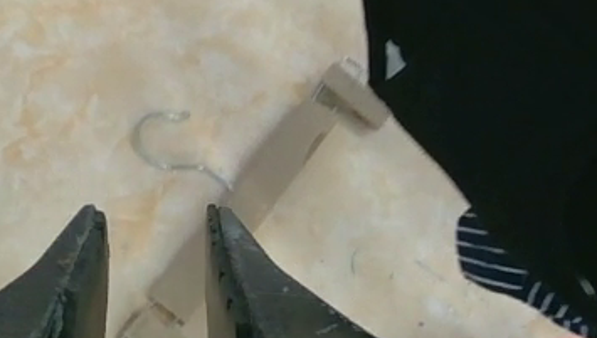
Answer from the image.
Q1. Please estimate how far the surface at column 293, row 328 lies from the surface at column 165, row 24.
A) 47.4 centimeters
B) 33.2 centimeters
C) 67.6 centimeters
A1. A) 47.4 centimeters

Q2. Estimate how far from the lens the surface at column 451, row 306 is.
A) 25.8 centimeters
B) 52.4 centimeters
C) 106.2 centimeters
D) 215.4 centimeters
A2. B) 52.4 centimeters

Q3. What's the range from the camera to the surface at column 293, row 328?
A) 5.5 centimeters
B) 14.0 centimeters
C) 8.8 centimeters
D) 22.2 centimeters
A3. C) 8.8 centimeters

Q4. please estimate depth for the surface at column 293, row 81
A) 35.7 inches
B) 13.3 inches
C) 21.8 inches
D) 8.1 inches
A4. C) 21.8 inches

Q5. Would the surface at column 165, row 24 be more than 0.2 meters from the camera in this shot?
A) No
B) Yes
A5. B) Yes

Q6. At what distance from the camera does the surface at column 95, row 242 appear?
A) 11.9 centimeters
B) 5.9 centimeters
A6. A) 11.9 centimeters

